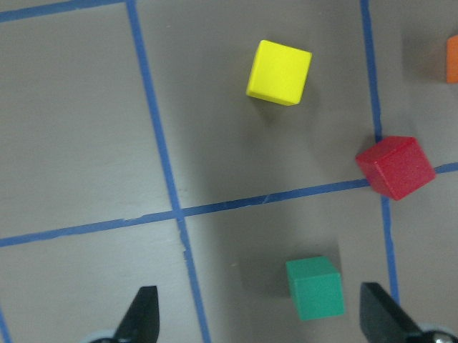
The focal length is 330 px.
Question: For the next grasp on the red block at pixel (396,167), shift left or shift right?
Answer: right

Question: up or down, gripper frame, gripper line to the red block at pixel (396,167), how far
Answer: 4.3 centimeters up

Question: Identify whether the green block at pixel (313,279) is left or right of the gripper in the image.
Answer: right

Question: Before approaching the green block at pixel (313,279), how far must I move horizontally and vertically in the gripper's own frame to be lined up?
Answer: 7.3 centimeters right / 7.4 centimeters down

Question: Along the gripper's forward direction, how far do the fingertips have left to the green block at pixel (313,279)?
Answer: 18.0 centimeters

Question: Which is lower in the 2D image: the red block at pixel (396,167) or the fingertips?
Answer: the fingertips

